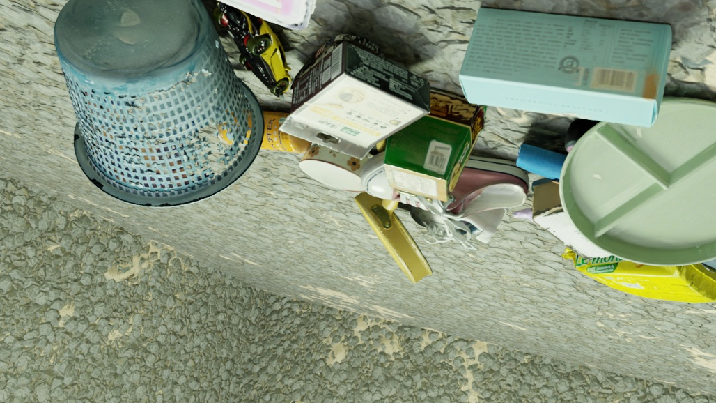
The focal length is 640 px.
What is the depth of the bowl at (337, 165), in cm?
98.9
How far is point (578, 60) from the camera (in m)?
0.539
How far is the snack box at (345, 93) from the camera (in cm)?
69.3
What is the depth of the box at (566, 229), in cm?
90.4
